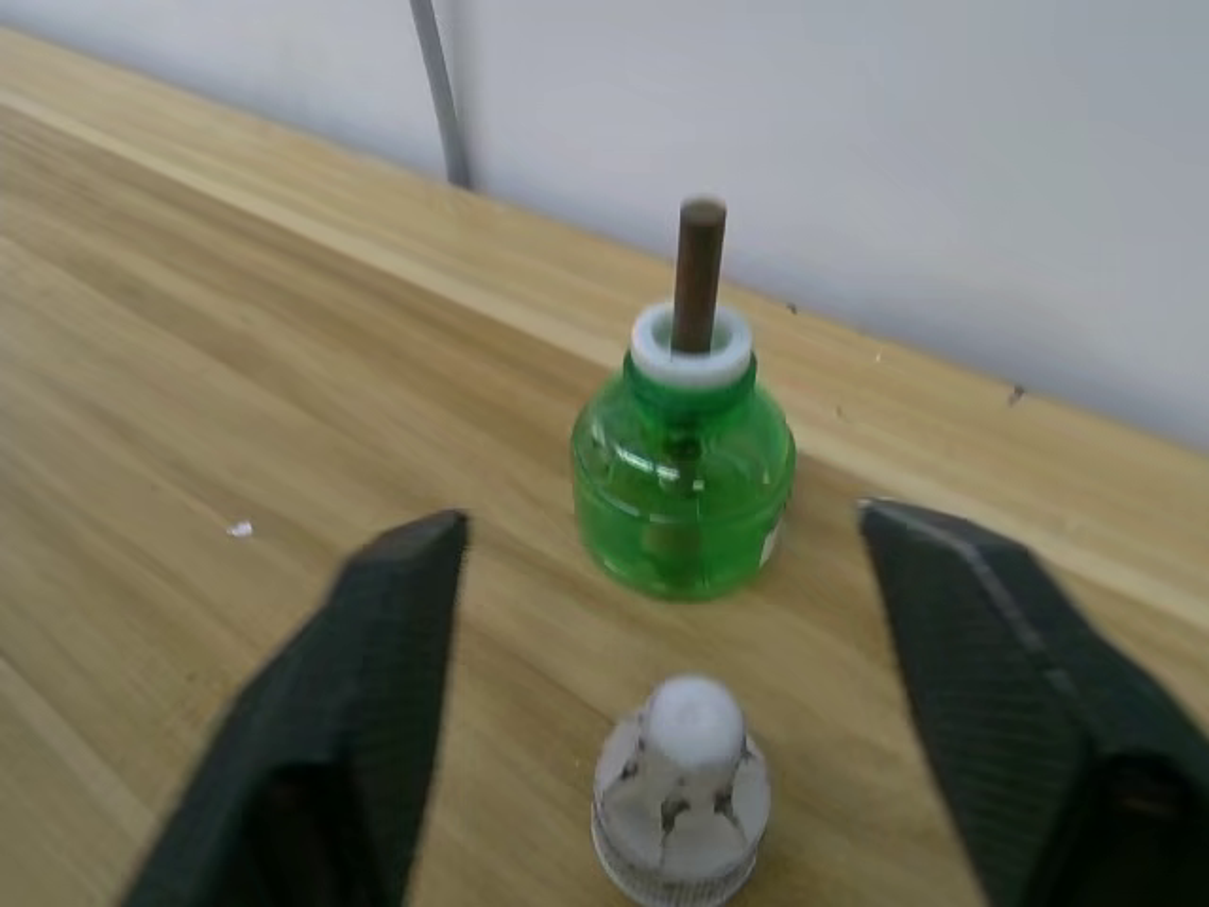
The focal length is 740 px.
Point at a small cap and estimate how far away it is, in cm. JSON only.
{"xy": [681, 783], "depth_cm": 9.8}
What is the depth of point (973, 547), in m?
0.068
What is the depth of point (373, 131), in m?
0.307
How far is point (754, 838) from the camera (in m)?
0.100
